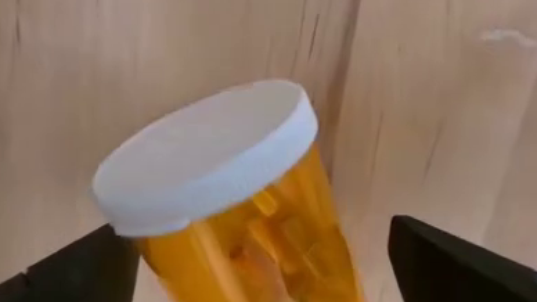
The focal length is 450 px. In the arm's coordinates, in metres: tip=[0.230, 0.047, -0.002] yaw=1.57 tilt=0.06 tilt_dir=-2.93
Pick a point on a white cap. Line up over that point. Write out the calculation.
White cap: pixel (220, 147)
Where the gripper would land: (270, 232)
Error right in the image ≈ -0.011 m
Error up in the image ≈ 0.027 m
Image right, in the arm's axes = (cos(yaw), sin(yaw)) = (cos(1.57), sin(1.57)) = (0.001, 1.000)
Image up, in the arm's axes = (-sin(yaw), cos(yaw)) = (-1.000, 0.001)
Move = error right × image right + error up × image up = -0.011 × (0.001, 1.000) + 0.027 × (-1.000, 0.001) = (-0.027, -0.011) m
Goal = tip + move = (0.230, 0.047) + (-0.027, -0.011) = (0.203, 0.036) m
Length of the move = √((-0.027)² + (-0.011)²) = 0.029 m
Lined up already (within 0.02 m)? 0.029 ≥ 0.02, so no
